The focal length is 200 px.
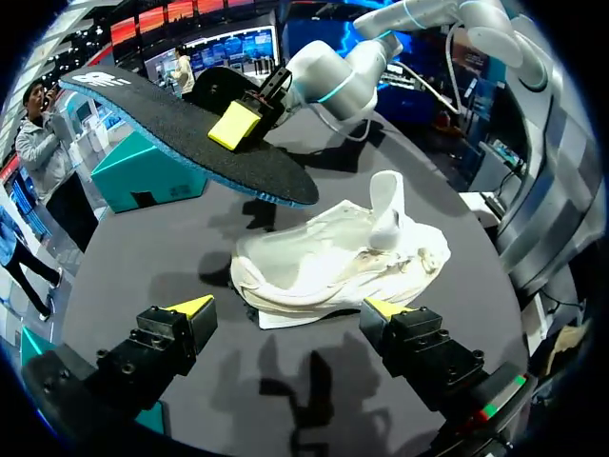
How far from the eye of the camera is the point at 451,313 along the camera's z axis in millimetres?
211

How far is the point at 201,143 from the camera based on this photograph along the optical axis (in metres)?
0.104

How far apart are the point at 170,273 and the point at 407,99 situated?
2981 millimetres

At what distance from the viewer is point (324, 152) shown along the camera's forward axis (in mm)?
488

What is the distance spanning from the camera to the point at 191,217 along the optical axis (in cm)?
35.7

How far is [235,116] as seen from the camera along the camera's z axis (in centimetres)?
12.4

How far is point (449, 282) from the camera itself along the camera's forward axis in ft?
0.801

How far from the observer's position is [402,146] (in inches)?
20.50

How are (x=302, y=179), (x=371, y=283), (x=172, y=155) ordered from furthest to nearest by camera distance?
1. (x=371, y=283)
2. (x=302, y=179)
3. (x=172, y=155)

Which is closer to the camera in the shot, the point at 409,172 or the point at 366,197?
the point at 366,197

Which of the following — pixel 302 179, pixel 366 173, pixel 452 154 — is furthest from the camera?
pixel 452 154

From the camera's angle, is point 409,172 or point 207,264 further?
point 409,172

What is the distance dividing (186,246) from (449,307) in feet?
1.432

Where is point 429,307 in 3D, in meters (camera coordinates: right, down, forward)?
(0.185, 0.113, 0.224)

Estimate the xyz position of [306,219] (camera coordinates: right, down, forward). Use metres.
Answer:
(0.014, -0.015, 0.341)

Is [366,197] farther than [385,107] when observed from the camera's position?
No

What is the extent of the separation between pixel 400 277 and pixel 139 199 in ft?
1.748

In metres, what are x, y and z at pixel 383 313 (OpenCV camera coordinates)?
(0.041, 0.041, 0.083)

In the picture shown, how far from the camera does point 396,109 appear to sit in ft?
6.996

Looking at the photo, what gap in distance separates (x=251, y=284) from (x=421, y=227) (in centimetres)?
22.2

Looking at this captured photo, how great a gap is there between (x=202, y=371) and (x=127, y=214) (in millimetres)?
430

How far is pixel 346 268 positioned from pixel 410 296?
0.421 ft

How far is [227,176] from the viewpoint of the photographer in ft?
0.335
